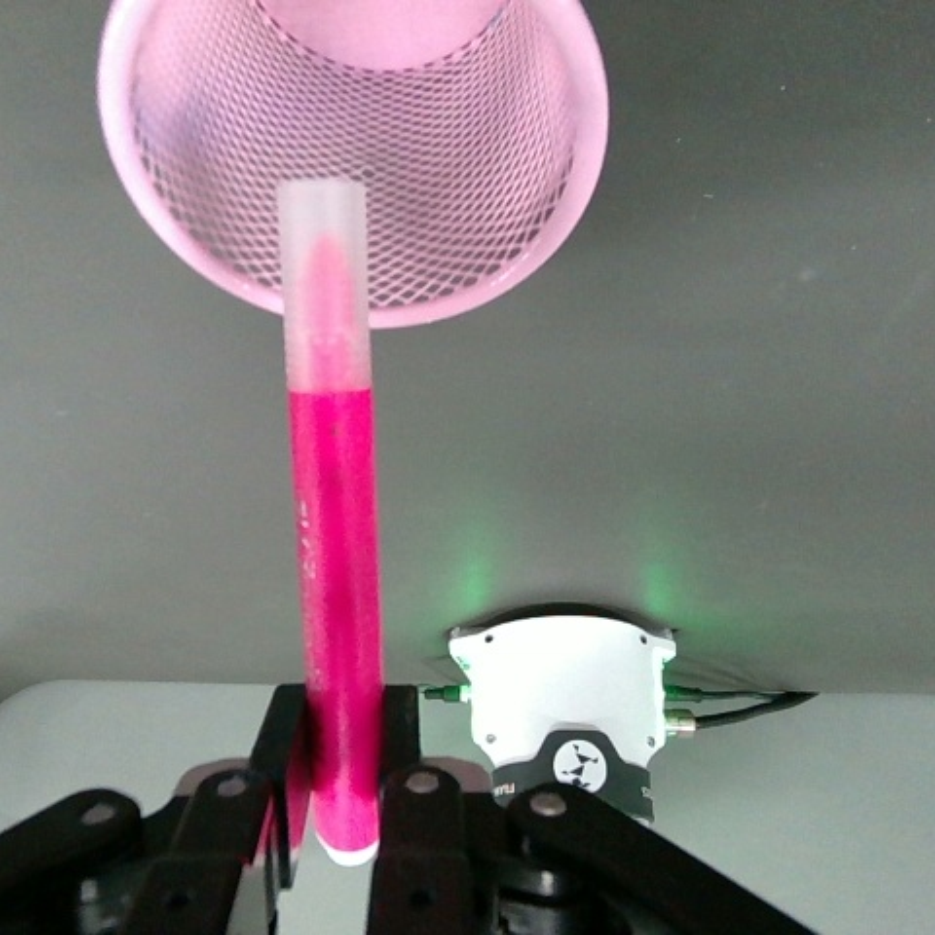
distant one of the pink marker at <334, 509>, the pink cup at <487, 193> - The pink cup.
